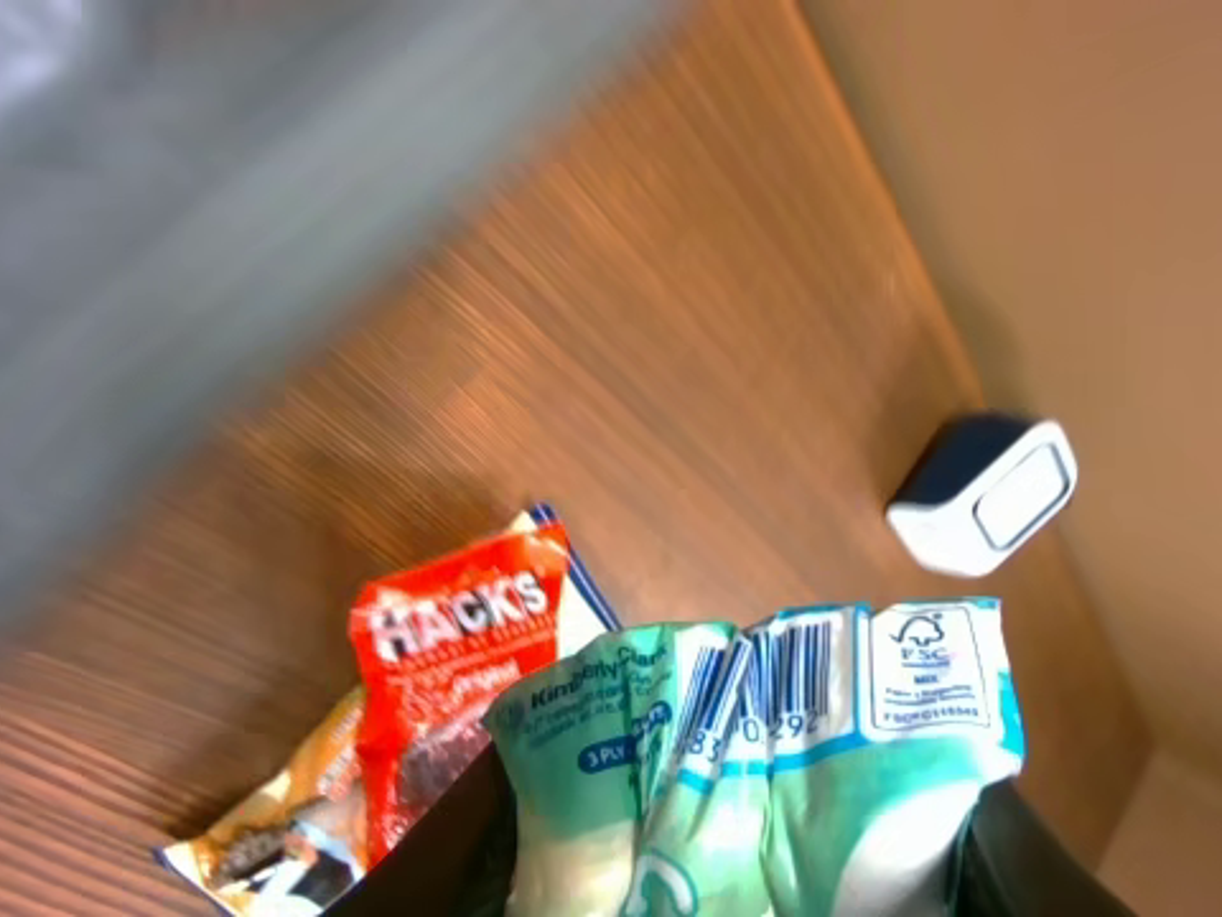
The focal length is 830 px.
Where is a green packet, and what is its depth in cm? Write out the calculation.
Position in the image: (752, 767)
Endpoints: (510, 777), (1021, 752)
Apparent span = √((1021 − 510)² + (777 − 752)²) = 512 px
True span ≈ 4.7 cm
Depth = focal length × true span ÷ apparent span = 830 × 4.7 ÷ 512 = 7.6 cm
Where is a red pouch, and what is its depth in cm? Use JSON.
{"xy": [454, 622], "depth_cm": 35.8}
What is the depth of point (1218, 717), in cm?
94.9
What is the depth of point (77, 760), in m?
0.323
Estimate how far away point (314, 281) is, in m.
0.341
